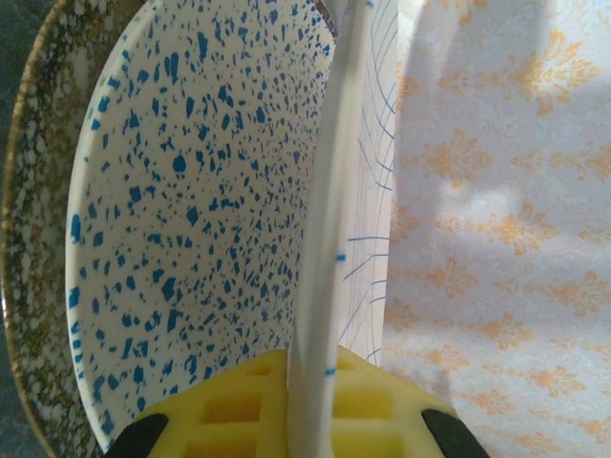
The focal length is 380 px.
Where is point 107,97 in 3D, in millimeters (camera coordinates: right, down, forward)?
(-49, -34, 95)

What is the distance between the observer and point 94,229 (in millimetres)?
97

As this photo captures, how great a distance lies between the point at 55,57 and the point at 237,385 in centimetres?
9.2

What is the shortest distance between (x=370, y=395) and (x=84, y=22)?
4.66 inches

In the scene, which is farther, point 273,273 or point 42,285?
point 273,273

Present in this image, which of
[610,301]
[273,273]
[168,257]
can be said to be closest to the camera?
[168,257]

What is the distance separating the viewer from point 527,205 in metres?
0.34

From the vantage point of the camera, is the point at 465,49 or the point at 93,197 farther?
the point at 465,49

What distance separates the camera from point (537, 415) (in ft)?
1.60

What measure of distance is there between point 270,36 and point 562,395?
522mm

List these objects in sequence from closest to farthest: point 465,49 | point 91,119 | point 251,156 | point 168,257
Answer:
point 91,119
point 168,257
point 251,156
point 465,49

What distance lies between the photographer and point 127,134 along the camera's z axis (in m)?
0.11

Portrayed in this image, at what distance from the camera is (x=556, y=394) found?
0.46 metres

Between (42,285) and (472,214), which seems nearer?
(42,285)

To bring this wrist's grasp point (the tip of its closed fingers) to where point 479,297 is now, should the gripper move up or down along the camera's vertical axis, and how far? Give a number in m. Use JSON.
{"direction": "down", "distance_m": 0.040}

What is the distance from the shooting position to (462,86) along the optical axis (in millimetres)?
305

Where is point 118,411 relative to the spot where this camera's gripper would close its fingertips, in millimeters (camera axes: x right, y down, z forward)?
(-54, 18, 15)

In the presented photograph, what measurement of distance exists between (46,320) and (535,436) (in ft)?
2.05

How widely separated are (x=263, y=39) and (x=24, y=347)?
14.8cm

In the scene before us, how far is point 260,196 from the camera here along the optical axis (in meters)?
0.18

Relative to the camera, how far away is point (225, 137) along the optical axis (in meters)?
0.15

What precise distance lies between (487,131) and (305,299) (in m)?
0.31

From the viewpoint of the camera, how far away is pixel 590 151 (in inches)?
11.64

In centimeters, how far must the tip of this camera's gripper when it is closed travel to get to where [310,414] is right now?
3.3

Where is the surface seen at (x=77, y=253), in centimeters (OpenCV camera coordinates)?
(-5.5, 0.6, 9.1)

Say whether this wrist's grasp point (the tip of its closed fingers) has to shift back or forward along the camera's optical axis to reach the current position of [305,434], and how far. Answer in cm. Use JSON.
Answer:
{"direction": "back", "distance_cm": 3.4}

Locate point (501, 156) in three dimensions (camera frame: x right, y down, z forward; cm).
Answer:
(17.4, -6.4, 32.3)
